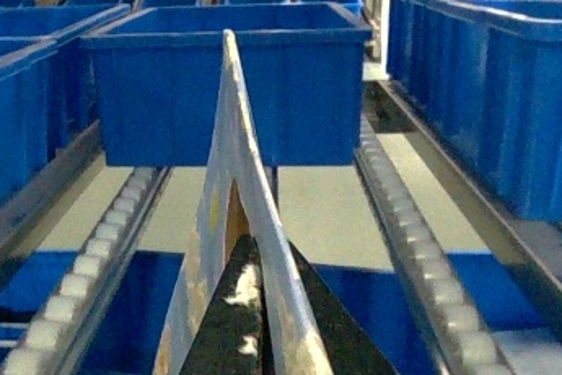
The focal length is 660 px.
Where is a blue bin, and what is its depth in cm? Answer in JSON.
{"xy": [158, 103], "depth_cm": 79.6}
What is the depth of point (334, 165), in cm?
81.5
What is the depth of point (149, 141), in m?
0.812
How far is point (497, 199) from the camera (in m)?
0.609
